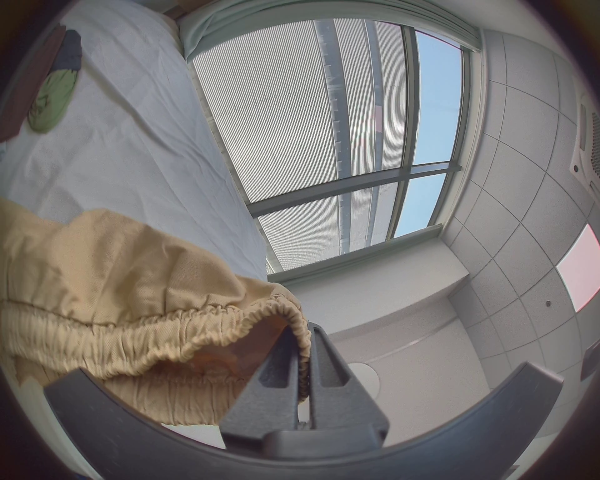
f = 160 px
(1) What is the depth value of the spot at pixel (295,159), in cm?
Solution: About 124.9cm
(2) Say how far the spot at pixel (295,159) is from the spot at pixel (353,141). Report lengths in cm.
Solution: About 52.8cm
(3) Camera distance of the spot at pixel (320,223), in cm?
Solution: About 168.7cm
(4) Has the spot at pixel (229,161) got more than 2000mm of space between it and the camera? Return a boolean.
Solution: False
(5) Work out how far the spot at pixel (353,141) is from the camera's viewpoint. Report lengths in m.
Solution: About 1.211m
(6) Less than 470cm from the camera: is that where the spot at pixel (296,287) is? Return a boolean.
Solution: True
